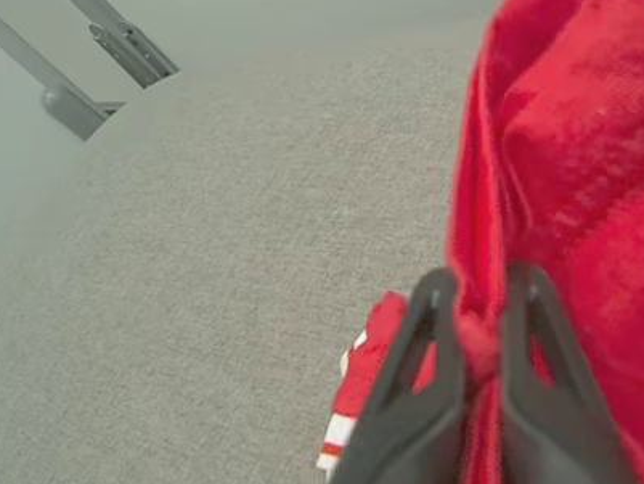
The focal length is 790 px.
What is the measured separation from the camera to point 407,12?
0.860 metres

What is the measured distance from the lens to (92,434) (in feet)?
1.221

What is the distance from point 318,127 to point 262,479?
205 millimetres

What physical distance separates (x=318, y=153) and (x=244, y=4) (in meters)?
0.661

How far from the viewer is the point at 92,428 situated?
0.375 meters

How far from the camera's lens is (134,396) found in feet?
1.220

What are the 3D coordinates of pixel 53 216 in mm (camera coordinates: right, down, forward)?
(-175, -17, 558)

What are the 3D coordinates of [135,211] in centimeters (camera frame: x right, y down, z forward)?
(-10.7, -1.8, 48.7)

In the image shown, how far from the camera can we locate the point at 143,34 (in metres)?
1.212

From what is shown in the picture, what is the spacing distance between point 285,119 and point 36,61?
72.5 cm

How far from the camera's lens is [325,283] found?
1.132 ft

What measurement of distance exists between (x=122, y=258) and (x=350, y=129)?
147mm

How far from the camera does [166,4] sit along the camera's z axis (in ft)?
3.657

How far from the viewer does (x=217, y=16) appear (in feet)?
3.529

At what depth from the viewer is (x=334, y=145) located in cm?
41.5

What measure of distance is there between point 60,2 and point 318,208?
882 millimetres

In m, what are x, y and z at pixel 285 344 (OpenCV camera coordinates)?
(-0.014, 0.043, 0.334)
